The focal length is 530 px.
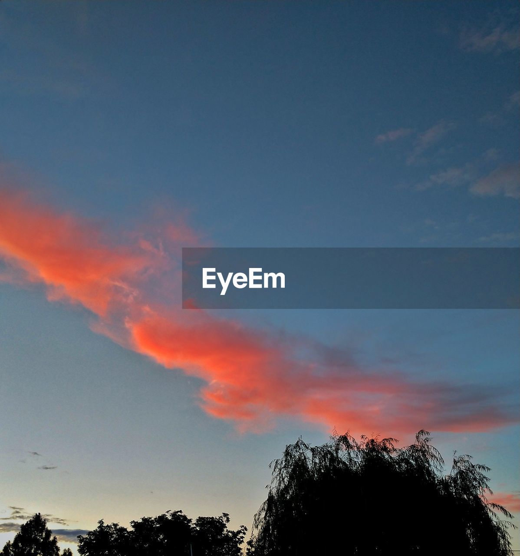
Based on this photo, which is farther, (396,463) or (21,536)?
(21,536)

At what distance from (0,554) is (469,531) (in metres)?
71.8

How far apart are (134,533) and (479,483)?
45845mm

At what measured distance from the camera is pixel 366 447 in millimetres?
20562

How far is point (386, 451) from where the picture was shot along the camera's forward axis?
2047cm

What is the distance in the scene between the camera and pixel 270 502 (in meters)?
19.6

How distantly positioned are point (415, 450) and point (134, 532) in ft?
147

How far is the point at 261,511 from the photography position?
19.8 m

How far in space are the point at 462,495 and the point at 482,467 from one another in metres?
1.53

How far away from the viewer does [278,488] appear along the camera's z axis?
20.0m

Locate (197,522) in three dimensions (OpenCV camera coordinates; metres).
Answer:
(-6.70, 26.27, 56.56)

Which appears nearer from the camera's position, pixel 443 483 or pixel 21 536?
pixel 443 483

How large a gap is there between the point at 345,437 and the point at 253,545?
5.40m

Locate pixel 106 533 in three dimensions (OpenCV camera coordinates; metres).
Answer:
(-16.63, 27.68, 56.97)

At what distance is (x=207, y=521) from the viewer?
56.7 metres

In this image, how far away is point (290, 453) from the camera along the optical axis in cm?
2064

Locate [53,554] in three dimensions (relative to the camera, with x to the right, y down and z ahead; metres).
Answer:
(-29.04, 38.79, 73.81)

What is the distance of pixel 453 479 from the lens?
19906mm

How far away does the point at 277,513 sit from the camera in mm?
19203

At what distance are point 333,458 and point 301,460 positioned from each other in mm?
1233
